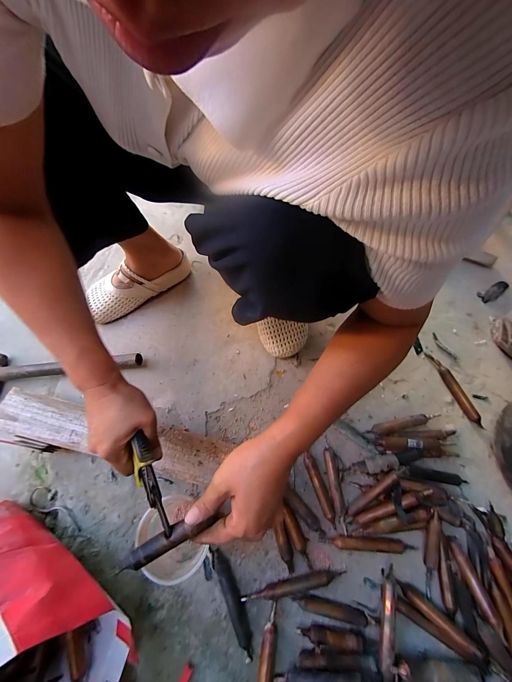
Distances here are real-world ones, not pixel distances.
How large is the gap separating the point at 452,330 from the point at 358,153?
22.74 inches

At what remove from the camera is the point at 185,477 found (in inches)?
16.90

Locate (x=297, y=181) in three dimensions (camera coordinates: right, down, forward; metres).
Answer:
(0.025, -0.097, 0.168)

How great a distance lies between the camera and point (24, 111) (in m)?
0.21

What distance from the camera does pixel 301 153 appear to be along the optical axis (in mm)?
162

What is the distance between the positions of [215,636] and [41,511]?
35.5cm

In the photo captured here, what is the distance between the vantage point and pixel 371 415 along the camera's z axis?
1.715 feet

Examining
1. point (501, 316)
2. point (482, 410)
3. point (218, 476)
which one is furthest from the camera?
point (501, 316)

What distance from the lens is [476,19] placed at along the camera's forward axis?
0.10 m

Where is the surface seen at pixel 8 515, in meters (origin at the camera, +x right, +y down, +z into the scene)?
(-0.378, 0.268, 0.421)

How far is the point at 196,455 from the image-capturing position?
0.45 m

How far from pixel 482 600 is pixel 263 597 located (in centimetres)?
30.5

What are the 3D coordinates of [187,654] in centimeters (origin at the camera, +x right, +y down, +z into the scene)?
(-9.6, 44.1, 38.7)

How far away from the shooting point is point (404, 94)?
0.12 metres

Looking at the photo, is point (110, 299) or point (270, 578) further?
point (110, 299)

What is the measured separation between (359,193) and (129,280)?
52.3 centimetres

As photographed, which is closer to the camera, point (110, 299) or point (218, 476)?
point (218, 476)

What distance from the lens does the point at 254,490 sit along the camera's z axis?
10.12 inches

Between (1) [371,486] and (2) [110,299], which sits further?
(2) [110,299]

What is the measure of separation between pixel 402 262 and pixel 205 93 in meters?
0.16

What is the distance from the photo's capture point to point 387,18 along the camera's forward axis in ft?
0.37

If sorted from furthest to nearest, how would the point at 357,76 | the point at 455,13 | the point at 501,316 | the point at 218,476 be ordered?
the point at 501,316
the point at 218,476
the point at 357,76
the point at 455,13

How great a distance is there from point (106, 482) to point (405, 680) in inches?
19.87
